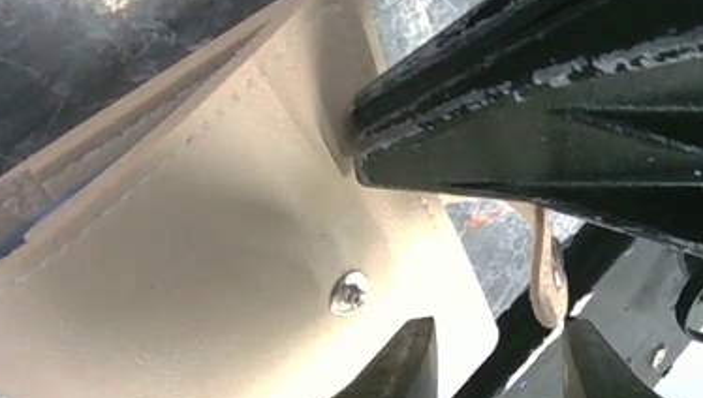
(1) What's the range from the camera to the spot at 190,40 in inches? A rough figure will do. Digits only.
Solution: 5
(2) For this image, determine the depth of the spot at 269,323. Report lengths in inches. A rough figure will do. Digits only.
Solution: 6
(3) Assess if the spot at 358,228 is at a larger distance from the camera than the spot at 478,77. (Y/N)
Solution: Y.
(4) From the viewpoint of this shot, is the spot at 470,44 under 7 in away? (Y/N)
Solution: Y.
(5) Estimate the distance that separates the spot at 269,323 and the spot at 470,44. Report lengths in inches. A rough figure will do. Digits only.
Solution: 2
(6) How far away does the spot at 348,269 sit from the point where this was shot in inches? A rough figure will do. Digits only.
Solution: 6
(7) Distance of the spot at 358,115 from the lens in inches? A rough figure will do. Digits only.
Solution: 5
